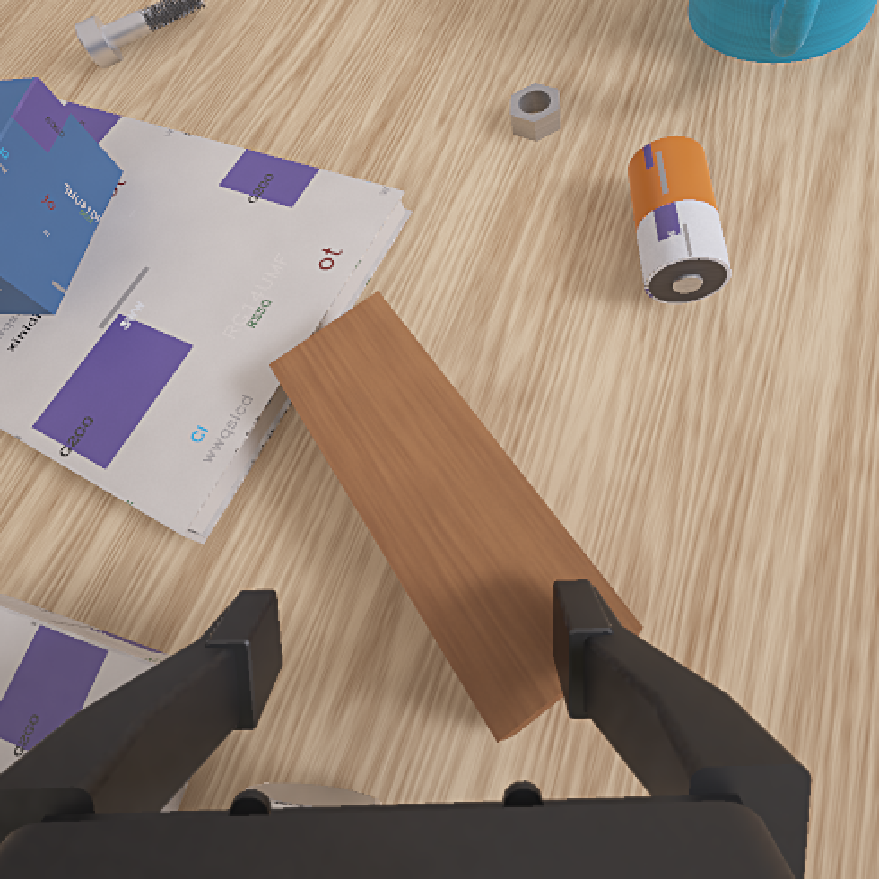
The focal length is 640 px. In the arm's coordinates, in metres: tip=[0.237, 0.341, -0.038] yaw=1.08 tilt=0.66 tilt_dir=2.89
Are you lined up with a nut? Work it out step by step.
Nut: pixel (535, 103)
Where the gripper would land if lowered straight down: (429, 629)
Gap right in the image ≈ 0.041 m
Gap up in the image ≈ 0.202 m
Image right, in the arm's axes = (cos(yaw), sin(yaw)) = (cos(1.08), sin(1.08)) = (0.471, 0.882)
Image up, in the arm's axes = (-sin(yaw), cos(yaw)) = (-0.882, 0.471)
Move = gap right × image right + gap up × image up = 0.041 × (0.471, 0.882) + 0.202 × (-0.882, 0.471) = (-0.159, 0.131) m
Target = tip + move = (0.237, 0.341) + (-0.159, 0.131) = (0.078, 0.472) m
Length of the move = √((-0.159)² + 0.131²) = 0.206 m
Lined up (within 0.02 m)? 0.206 ≥ 0.02, so no
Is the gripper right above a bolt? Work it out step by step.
Bolt: pixel (133, 26)
Where the gripper would land if lowered straight down: (429, 629)
Gap right in the image ≈ -0.157 m
Gap up in the image ≈ 0.303 m
Image right, in the arm's axes = (cos(yaw), sin(yaw)) = (cos(1.08), sin(1.08)) = (0.471, 0.882)
Image up, in the arm's axes = (-sin(yaw), cos(yaw)) = (-0.882, 0.471)
Move = gap right × image right + gap up × image up = -0.157 × (0.471, 0.882) + 0.303 × (-0.882, 0.471) = (-0.341, 0.004) m
Target = tip + move = (0.237, 0.341) + (-0.341, 0.004) = (-0.104, 0.345) m
Length of the move = √((-0.341)² + 0.004²) = 0.341 m
Lined up (within 0.02 m)? 0.341 ≥ 0.02, so no
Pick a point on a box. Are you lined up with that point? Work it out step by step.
Box: pixel (22, 196)
Where the gripper would land if lowered straight down: (429, 629)
Gap right in the image ≈ -0.147 m
Gap up in the image ≈ 0.155 m
Image right, in the arm's axes = (cos(yaw), sin(yaw)) = (cos(1.08), sin(1.08)) = (0.471, 0.882)
Image up, in the arm's axes = (-sin(yaw), cos(yaw)) = (-0.882, 0.471)
Move = gap right × image right + gap up × image up = -0.147 × (0.471, 0.882) + 0.155 × (-0.882, 0.471) = (-0.206, -0.057) m
Target = tip + move = (0.237, 0.341) + (-0.206, -0.057) = (0.031, 0.284) m
Length of the move = √((-0.206)² + (-0.057)²) = 0.214 m
Lined up (within 0.02 m)? 0.214 ≥ 0.02, so no
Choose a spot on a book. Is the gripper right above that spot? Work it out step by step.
Book: pixel (178, 318)
Where the gripper would land if lowered straight down: (429, 629)
Gap right in the image ≈ -0.099 m
Gap up in the image ≈ 0.115 m
Image right, in the arm's axes = (cos(yaw), sin(yaw)) = (cos(1.08), sin(1.08)) = (0.471, 0.882)
Image up, in the arm's axes = (-sin(yaw), cos(yaw)) = (-0.882, 0.471)
Move = gap right × image right + gap up × image up = -0.099 × (0.471, 0.882) + 0.115 × (-0.882, 0.471) = (-0.148, -0.033) m
Target = tip + move = (0.237, 0.341) + (-0.148, -0.033) = (0.089, 0.308) m
Length of the move = √((-0.148)² + (-0.033)²) = 0.152 m
Lined up (within 0.02 m)? 0.152 ≥ 0.02, so no
